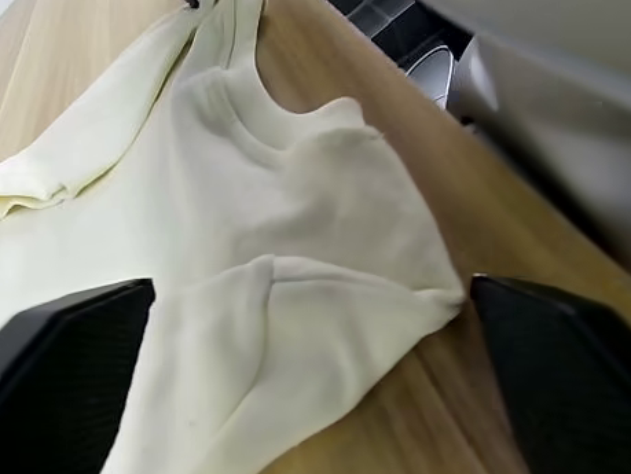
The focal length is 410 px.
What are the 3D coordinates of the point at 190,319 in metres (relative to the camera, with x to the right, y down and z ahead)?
(-0.039, 0.026, 0.129)

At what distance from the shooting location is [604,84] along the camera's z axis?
0.285ft

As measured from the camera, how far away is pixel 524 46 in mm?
100

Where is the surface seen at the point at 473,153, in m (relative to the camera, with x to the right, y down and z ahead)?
(0.044, -0.023, 0.118)

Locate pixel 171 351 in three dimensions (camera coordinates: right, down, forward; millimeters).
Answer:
(-45, 36, 128)

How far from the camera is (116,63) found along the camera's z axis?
0.831 feet

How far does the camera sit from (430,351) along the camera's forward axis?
9.9 centimetres

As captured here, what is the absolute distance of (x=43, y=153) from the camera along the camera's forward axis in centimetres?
24.3

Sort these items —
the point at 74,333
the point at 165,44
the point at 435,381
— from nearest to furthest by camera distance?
the point at 74,333, the point at 435,381, the point at 165,44

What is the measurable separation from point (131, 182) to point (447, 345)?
16.7 centimetres

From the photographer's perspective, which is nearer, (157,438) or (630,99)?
(630,99)

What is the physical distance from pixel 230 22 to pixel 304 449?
7.91 inches

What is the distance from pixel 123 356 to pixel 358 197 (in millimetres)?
72

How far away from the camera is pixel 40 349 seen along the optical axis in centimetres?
6.0

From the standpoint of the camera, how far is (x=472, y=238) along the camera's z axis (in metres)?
0.11

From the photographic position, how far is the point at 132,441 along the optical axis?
0.12 metres

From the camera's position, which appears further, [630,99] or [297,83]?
[297,83]

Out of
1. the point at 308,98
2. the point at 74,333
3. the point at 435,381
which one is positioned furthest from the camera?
the point at 308,98

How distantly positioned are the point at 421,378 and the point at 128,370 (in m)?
0.06

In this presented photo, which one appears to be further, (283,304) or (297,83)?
(297,83)

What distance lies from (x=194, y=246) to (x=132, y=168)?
8.7 cm

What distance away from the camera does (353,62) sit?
16.2cm
